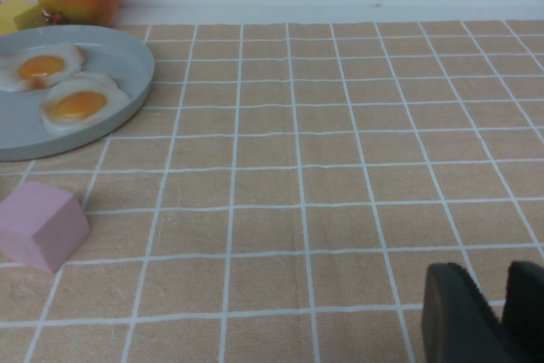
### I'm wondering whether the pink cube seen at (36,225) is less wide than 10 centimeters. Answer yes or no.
yes

